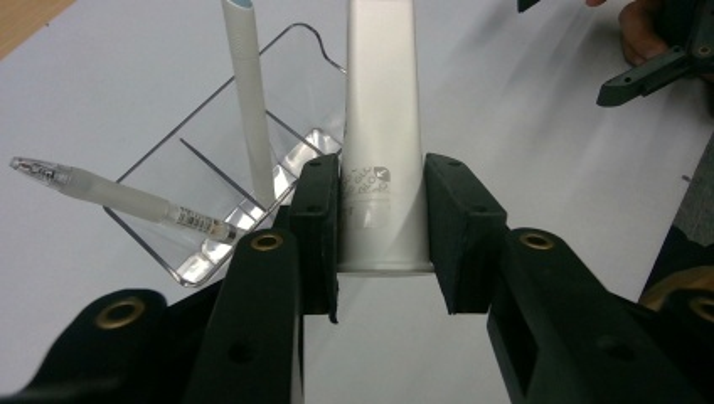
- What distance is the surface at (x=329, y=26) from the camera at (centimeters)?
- 31.8 centimeters
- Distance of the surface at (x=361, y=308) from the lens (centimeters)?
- 24.0 centimeters
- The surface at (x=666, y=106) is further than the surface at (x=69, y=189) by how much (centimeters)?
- 15.2 centimeters
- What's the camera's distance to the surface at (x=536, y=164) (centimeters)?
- 27.5 centimeters
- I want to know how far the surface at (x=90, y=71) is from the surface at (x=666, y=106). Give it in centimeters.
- 47.0 centimeters
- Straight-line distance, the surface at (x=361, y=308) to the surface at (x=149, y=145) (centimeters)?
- 20.2 centimeters
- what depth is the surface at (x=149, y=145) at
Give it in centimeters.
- 27.9 centimeters
